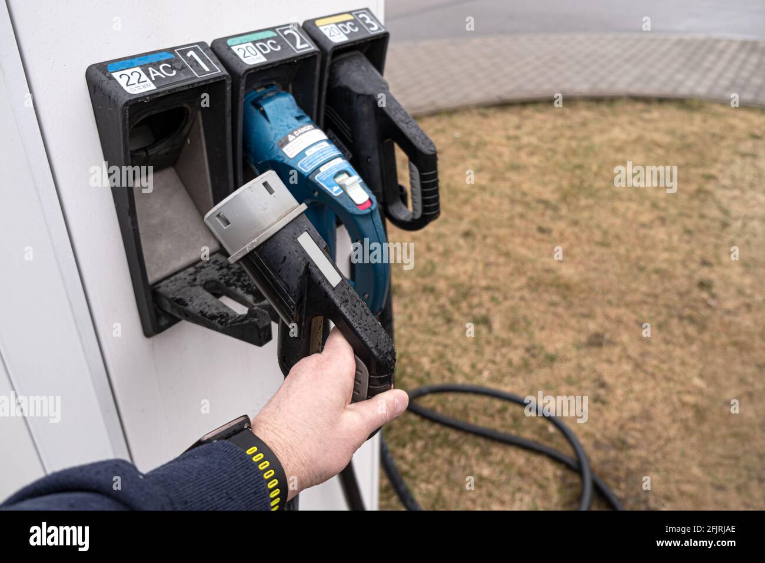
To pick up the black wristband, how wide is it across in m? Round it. around 0.02 m
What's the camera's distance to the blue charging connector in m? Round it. around 0.96 m
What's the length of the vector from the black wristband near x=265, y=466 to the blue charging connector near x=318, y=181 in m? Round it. around 0.32 m
